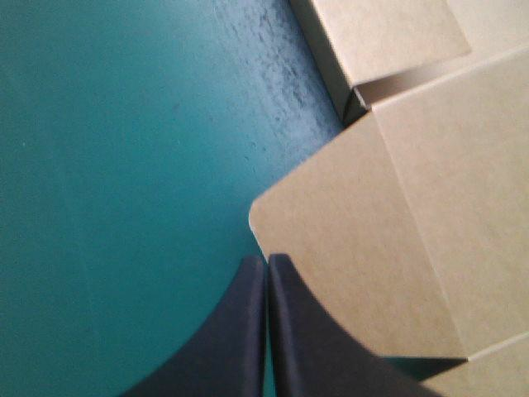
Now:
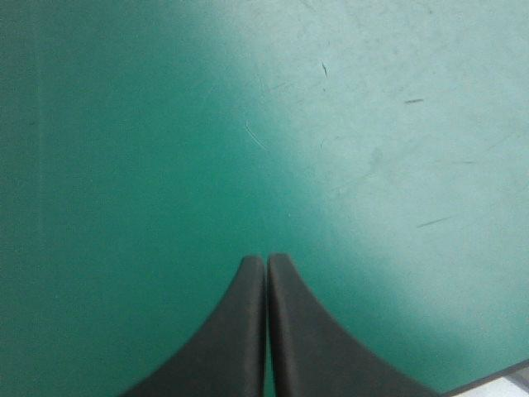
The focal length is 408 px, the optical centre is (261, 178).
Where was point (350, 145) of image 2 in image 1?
hidden
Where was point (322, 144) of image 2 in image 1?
hidden
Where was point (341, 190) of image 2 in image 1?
out of view
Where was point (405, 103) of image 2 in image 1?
hidden
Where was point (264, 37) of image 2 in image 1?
hidden
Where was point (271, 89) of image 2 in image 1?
hidden
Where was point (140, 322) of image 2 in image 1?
out of view
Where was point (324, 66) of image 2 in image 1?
hidden
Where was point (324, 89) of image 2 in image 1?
hidden
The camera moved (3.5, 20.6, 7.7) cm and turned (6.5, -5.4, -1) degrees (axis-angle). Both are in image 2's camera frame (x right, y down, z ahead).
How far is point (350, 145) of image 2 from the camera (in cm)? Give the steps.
Match in image 1: hidden, so can't triangulate
Depth: about 20.7 cm
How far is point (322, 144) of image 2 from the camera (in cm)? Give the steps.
Match in image 1: hidden, so can't triangulate
Depth: about 21.0 cm
